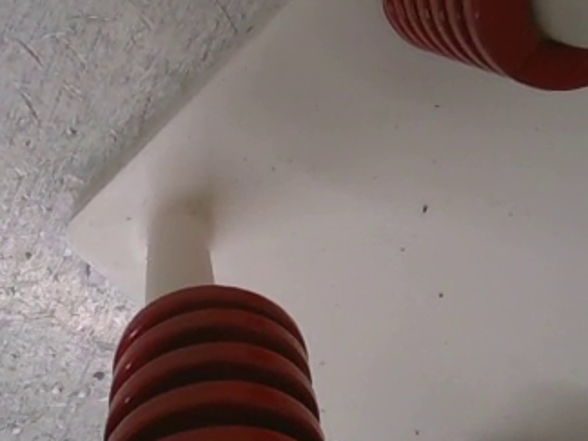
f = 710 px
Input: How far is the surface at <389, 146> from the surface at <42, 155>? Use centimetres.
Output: 8.2 centimetres
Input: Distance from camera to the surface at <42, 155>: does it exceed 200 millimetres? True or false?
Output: False
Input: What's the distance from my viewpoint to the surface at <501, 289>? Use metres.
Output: 0.188 metres
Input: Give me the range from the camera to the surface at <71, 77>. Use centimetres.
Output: 15.9 centimetres
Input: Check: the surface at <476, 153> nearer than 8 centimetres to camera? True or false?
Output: False
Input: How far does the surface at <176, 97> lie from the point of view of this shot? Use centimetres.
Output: 16.4 centimetres
